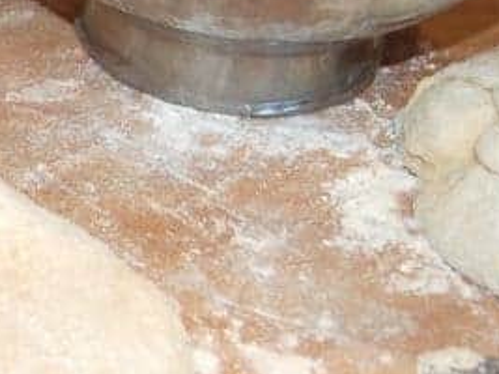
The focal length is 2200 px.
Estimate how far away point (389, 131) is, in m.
0.757
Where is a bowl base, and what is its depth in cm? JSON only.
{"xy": [227, 66], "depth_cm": 75.7}
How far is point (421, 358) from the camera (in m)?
0.670
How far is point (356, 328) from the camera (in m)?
0.681
